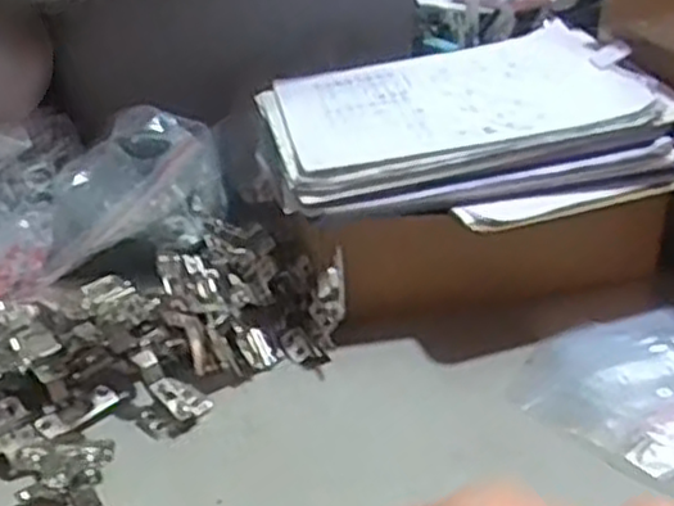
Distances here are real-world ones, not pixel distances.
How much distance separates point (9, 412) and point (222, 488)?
15.9cm

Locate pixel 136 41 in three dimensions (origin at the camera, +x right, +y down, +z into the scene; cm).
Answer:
(-18.9, -19.8, 86.6)

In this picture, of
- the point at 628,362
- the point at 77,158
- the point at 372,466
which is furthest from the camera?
the point at 77,158

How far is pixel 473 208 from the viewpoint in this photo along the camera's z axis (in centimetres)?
66.5

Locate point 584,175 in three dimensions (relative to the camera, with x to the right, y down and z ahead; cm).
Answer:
(19.3, -6.0, 68.9)

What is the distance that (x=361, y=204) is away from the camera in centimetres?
66.8

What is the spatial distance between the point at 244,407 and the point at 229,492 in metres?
0.08

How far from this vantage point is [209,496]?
560 mm

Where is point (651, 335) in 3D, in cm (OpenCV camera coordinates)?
(24.4, 6.4, 67.5)

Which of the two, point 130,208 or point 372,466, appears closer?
point 372,466

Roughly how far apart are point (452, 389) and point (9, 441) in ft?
1.03

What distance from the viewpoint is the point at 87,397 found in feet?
2.10

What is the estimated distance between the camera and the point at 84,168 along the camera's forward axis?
814mm

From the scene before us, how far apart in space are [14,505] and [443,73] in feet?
1.71

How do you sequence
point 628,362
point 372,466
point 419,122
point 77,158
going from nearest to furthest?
point 372,466 < point 628,362 < point 419,122 < point 77,158

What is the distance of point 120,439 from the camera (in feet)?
2.00

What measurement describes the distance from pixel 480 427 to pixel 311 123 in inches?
12.00

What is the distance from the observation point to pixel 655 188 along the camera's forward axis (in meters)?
0.68

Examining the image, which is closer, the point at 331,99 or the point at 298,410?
the point at 298,410

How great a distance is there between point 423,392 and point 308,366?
0.322 ft

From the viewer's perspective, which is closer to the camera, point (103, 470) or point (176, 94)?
point (103, 470)

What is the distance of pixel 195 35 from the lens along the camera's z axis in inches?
34.85

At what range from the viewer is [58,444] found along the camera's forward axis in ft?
1.90
